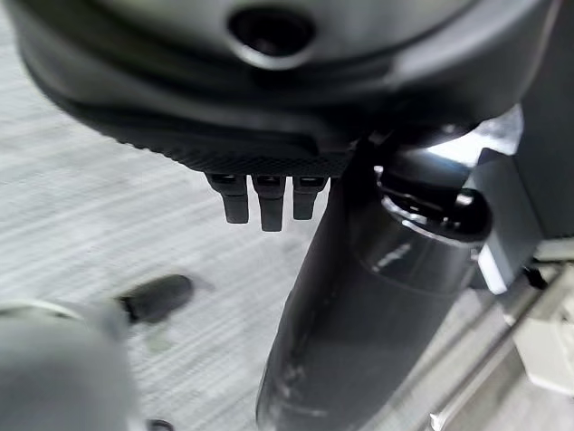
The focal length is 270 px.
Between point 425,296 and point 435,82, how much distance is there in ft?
0.17

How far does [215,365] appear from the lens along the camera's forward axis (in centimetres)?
57.8

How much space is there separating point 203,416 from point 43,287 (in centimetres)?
38.7

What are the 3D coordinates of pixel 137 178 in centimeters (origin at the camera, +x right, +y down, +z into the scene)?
(-30.2, -7.4, 57.6)

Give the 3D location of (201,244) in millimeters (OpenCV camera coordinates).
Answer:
(-184, 64, 600)

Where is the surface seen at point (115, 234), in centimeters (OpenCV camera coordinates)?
(-33.0, 3.8, 54.7)

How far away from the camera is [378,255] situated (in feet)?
0.24

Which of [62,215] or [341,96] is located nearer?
[341,96]

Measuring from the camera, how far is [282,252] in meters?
0.67

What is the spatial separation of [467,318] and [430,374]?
0.22m

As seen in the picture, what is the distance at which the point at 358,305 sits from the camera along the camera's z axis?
8.0cm

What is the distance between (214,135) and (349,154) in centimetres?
3.5

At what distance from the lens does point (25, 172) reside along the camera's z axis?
1.686 feet

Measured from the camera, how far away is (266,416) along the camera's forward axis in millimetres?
114

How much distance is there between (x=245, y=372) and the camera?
0.60 metres

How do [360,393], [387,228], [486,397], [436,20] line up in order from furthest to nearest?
[486,397] > [360,393] > [387,228] > [436,20]

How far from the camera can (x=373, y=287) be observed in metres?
0.08

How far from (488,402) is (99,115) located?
1.20m

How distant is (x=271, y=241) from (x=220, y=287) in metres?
0.15

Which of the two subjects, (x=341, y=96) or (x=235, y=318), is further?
(x=235, y=318)

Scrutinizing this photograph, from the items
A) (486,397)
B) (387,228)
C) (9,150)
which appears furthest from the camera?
(486,397)

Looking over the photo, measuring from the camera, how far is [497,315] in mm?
875

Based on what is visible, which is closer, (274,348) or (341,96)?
(341,96)
